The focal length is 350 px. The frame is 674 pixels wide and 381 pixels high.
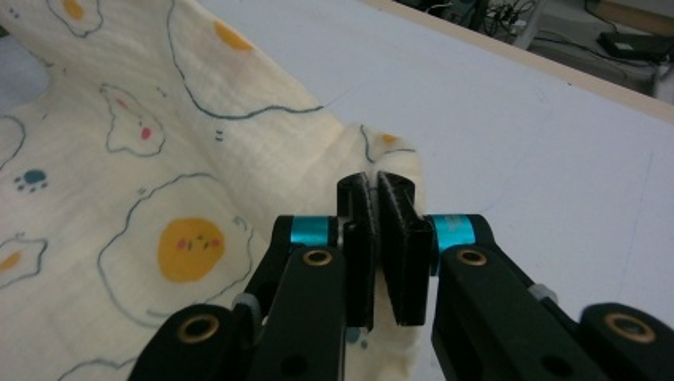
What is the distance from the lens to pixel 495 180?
8.58 inches

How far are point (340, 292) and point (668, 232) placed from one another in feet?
0.774

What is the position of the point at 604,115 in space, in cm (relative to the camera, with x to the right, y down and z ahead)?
(20.9, -5.9, 26.8)

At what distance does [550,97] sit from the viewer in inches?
11.01

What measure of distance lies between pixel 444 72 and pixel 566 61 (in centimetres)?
168.9

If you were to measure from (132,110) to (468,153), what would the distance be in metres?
0.221

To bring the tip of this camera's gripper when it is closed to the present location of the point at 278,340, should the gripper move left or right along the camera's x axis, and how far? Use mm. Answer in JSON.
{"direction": "left", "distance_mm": 17}

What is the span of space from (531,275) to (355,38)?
9.94 inches

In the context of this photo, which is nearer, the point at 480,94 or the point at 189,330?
the point at 189,330

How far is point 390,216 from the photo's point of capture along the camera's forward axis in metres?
0.088

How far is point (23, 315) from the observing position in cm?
15.1

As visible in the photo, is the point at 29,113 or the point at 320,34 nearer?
the point at 29,113

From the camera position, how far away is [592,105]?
27.5 centimetres

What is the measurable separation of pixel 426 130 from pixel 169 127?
6.71 inches

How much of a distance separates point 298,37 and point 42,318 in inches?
10.94

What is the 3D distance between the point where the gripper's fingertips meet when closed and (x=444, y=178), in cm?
12.0

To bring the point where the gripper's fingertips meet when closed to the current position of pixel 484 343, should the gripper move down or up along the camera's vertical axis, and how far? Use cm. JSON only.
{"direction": "down", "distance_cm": 1.8}

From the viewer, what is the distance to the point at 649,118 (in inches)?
10.55

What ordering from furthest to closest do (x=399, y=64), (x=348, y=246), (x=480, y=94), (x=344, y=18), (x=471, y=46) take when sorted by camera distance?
1. (x=344, y=18)
2. (x=471, y=46)
3. (x=399, y=64)
4. (x=480, y=94)
5. (x=348, y=246)

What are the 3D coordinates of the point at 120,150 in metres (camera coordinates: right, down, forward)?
(-0.134, -0.025, 0.213)

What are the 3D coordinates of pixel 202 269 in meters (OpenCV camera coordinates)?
(-0.065, 0.039, 0.168)

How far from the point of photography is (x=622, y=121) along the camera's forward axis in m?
0.264

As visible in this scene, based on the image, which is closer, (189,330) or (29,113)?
(189,330)

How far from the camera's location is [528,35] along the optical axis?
1552 mm

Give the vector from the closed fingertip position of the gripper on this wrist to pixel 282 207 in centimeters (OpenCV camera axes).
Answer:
(-3.3, 0.1, 4.1)

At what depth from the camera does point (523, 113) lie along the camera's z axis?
0.865 feet

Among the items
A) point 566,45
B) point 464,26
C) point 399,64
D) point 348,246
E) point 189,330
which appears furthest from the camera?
point 566,45
